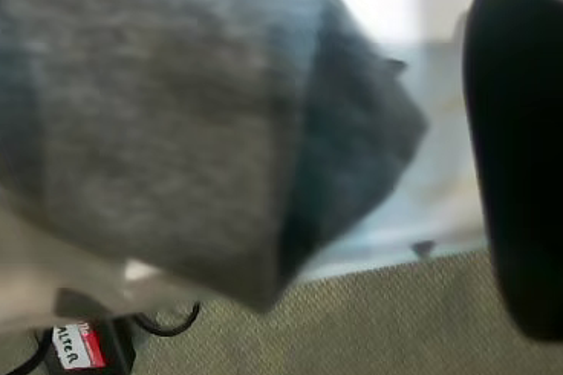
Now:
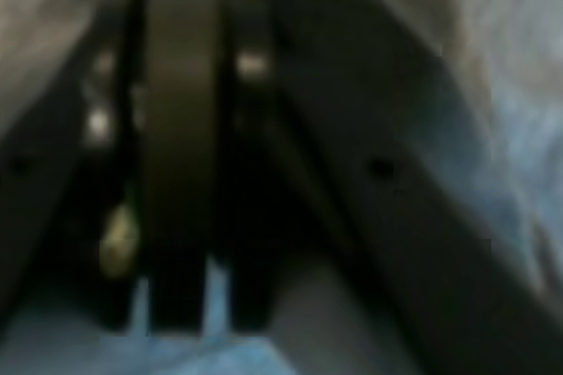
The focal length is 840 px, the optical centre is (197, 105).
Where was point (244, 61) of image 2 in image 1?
moved
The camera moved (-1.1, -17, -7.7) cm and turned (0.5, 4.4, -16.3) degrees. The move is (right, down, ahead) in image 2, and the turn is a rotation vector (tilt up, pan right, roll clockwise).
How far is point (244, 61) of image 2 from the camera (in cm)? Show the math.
Same point in image 1: it moved, so can't triangulate
Estimated depth ≈ 9.6 cm
